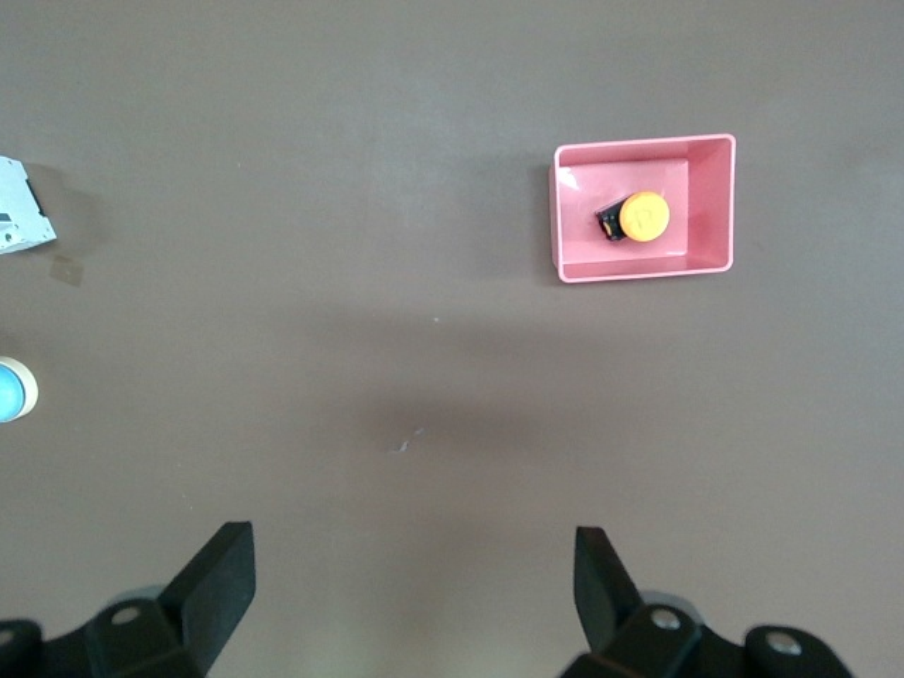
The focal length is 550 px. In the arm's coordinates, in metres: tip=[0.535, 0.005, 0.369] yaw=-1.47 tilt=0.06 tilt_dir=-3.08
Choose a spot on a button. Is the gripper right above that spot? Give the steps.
Button: at (644, 215)
Where the gripper would land: (441, 336)
Error right in the image ≈ 0.164 m
Error up in the image ≈ 0.108 m
Image right, in the arm's axes = (cos(yaw), sin(yaw)) = (cos(-1.47), sin(-1.47)) = (0.101, -0.995)
Image up, in the arm's axes = (-sin(yaw), cos(yaw)) = (0.995, 0.101)
Move = error right · image right + error up · image up = 0.164 · (0.101, -0.995) + 0.108 · (0.995, 0.101) = (0.124, -0.152) m
Target = tip + move = (0.535, 0.005) + (0.124, -0.152) = (0.659, -0.147) m
Distance to move = √(0.124² + (-0.152)²) = 0.196 m
Lined up (within 0.02 m)? 0.196 ≥ 0.02, so no
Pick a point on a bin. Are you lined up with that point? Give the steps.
Bin: at (714, 199)
Where the gripper would land: (441, 336)
Error right in the image ≈ 0.235 m
Error up in the image ≈ 0.122 m
Image right, in the arm's axes = (cos(yaw), sin(yaw)) = (cos(-1.47), sin(-1.47)) = (0.101, -0.995)
Image up, in the arm's axes = (-sin(yaw), cos(yaw)) = (0.995, 0.101)
Move = error right · image right + error up · image up = 0.235 · (0.101, -0.995) + 0.122 · (0.995, 0.101) = (0.145, -0.222) m
Target = tip + move = (0.535, 0.005) + (0.145, -0.222) = (0.680, -0.217) m
Distance to move = √(0.145² + (-0.222)²) = 0.265 m
Lined up (within 0.02 m)? 0.265 ≥ 0.02, so no
